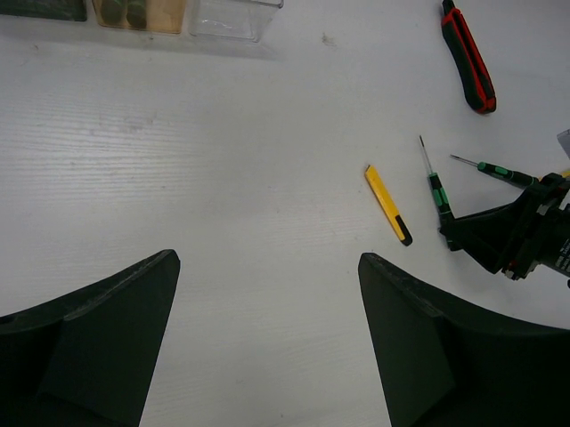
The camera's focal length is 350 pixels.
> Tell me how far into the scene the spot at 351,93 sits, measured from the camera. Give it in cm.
39.9
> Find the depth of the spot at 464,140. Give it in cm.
45.1
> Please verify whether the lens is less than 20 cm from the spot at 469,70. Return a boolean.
false
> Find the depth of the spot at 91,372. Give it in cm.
8.3
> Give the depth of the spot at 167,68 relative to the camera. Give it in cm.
33.0
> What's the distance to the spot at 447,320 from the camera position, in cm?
7.4
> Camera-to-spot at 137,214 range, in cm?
30.8
